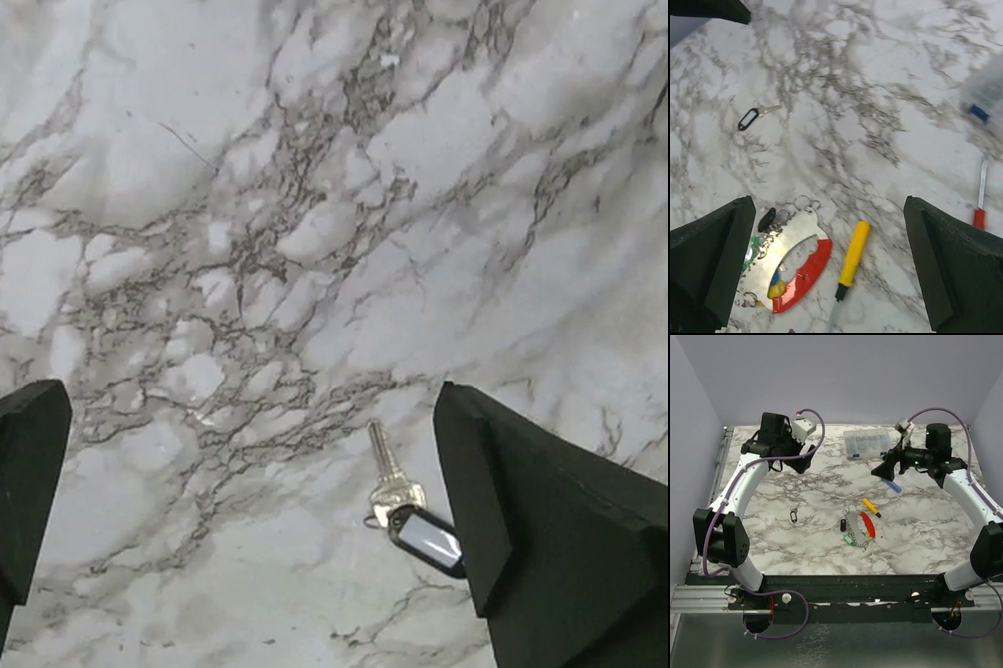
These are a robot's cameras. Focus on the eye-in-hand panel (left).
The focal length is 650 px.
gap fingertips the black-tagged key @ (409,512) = 8 in.
